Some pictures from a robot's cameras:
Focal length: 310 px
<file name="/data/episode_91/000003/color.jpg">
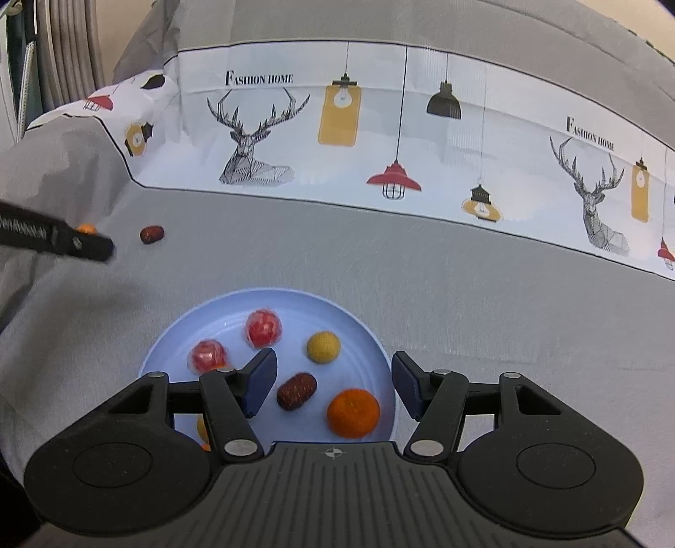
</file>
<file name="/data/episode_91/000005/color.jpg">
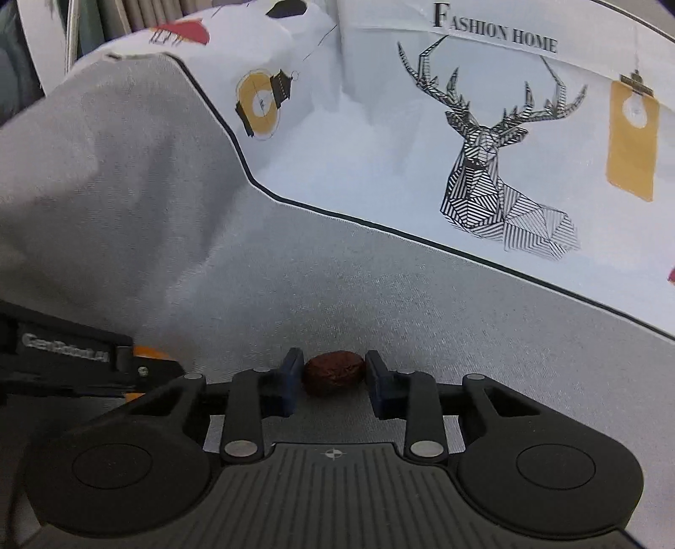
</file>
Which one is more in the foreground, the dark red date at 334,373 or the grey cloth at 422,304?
the dark red date
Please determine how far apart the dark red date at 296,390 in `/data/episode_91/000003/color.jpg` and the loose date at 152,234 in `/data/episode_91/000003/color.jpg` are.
around 278mm
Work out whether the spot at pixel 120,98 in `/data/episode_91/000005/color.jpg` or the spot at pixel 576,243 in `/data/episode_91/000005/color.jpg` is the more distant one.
the spot at pixel 576,243 in `/data/episode_91/000005/color.jpg`
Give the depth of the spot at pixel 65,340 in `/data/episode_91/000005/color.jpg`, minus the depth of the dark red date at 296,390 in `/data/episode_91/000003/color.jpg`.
-151mm
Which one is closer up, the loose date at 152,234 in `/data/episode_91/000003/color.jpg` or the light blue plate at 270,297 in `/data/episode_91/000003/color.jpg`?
the light blue plate
